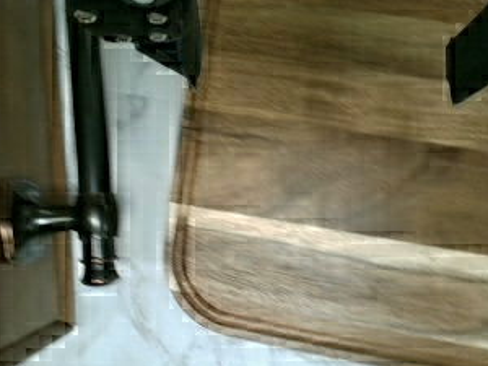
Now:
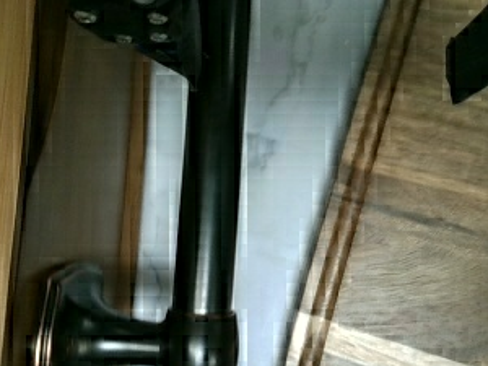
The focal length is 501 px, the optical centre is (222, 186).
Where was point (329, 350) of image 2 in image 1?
[192, 223]
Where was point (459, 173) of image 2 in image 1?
[255, 103]
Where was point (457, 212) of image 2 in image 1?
[256, 128]
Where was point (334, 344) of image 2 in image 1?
[194, 219]
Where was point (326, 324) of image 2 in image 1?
[187, 208]
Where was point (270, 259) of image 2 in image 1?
[151, 175]
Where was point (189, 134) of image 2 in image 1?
[74, 95]
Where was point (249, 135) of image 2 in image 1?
[128, 98]
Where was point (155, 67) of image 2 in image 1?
[60, 60]
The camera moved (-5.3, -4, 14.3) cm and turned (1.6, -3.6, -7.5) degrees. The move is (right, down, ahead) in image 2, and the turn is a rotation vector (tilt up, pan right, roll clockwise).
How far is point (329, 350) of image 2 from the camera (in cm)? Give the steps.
Same point in image 1: (192, 223)
Lens distortion: small
With the camera's turn undone = (192, 223) rotated by (-1.6, 3.6, 7.5) degrees = (218, 235)
Shift in y = 235 − 350 = -115 px
Pixels from centre = 235 − 186 = 49 px
Depth = (focal length × move down − pixels from centre × move ahead) / shift = (501 × (-4) − 49 × 14.3) / (-115) = (-2004 − 700.7) / (-115) = -2704.7 / (-115) = 23.5 cm
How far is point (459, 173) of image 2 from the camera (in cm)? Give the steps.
Same point in image 1: (255, 103)
Lens distortion: small
With the camera's turn undone = (255, 103) rotated by (-1.6, 3.6, 7.5) degrees = (296, 124)
Shift in x = 296 − 459 = -163 px
Pixels from centre = 296 − 222 = 74 px
Depth = (focal length × move right − pixels from centre × move ahead) / shift = (501 × (-5.3) − 74 × 14.3) / (-163) = (-2655.3 − 1058.2) / (-163) = -3713.5 / (-163) = 22.8 cm
